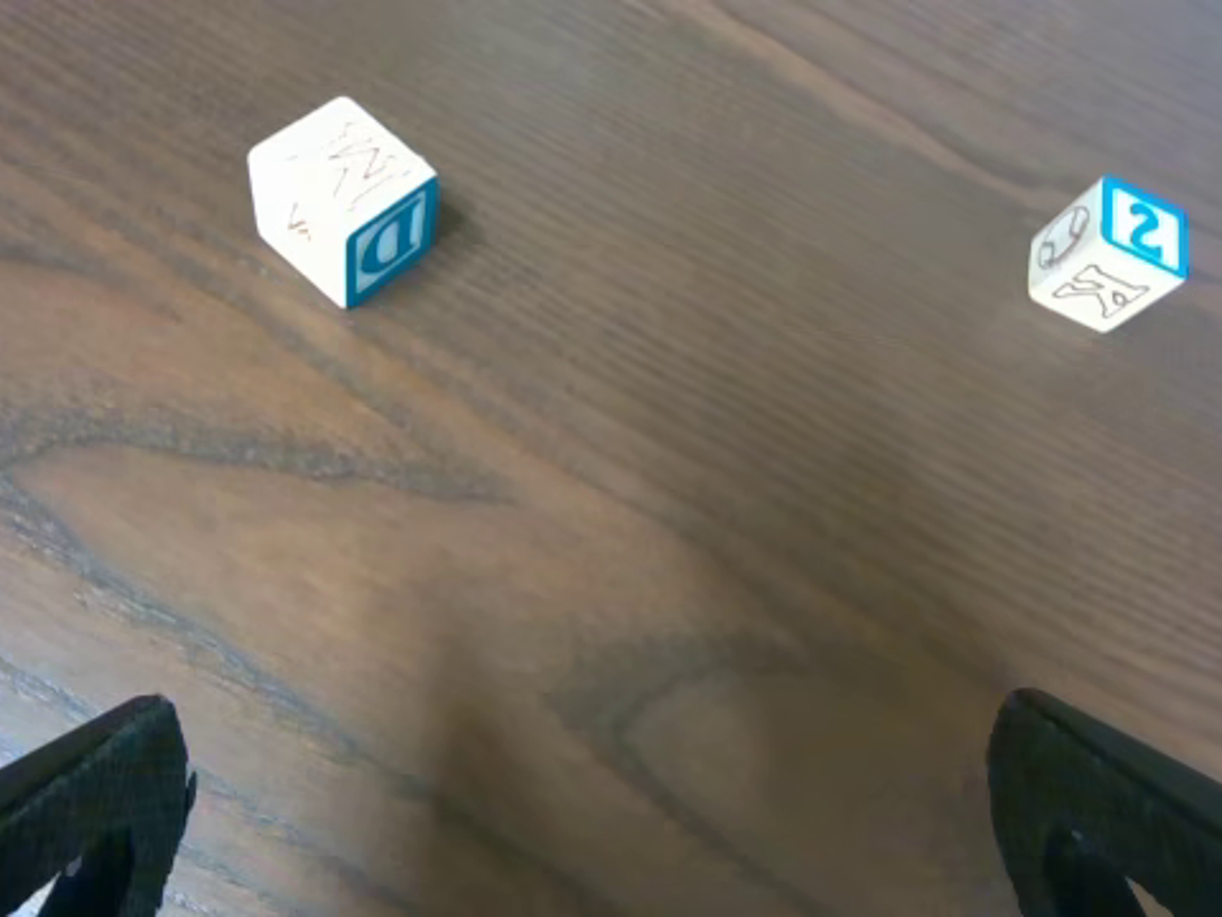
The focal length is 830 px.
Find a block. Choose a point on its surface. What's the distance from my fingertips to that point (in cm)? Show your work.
Where the fingertips would meet: at (573, 758), depth ≈ 9.5 cm
Block: at (342, 187), depth ≈ 17.7 cm
Forward = object depth − fingertip depth = 17.7 − 9.5 = 8.2 cm
Right of the fingertips ≈ -5.0 cm
Down from the fingertips ≈ -9.2 cm
Straight-line distance = √(forward² + right² + down²) = √(8.2² + (-5.0)² + (-9.2)²) = 13.3 cm
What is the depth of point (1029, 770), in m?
0.086
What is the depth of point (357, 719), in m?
0.166
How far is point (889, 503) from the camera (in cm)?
21.8
